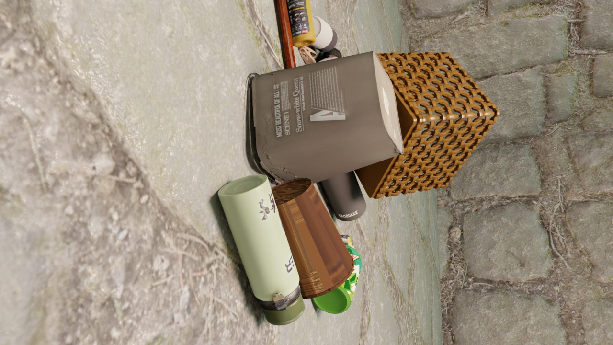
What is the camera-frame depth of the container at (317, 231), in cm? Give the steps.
Edge pixels: (298, 178), (331, 291)
Real size parallel to the image plane ≈ 20.1 cm
Size in pixels = √((331 − 298)² + (291 − 178)²) = 118 px
Focal length ≈ 440 px
Depth = focal length × real size ÷ size in pixels = 440 × 20.1 ÷ 118 = 74.9 cm
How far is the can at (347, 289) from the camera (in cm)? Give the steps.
Edge pixels: (358, 252), (321, 310)
Real size parallel to the image plane ≈ 14.7 cm
Size in pixels = √((358 − 321)² + (310 − 252)²) = 69 px
Depth = focal length × real size ÷ size in pixels = 440 × 14.7 ÷ 69 = 93.7 cm
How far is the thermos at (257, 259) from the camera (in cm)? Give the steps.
Edge pixels: (240, 178), (288, 324)
Real size parallel to the image plane ≈ 23.2 cm
Size in pixels = √((288 − 240)² + (324 − 178)²) = 154 px
Depth = focal length × real size ÷ size in pixels = 440 × 23.2 ÷ 154 = 66.3 cm
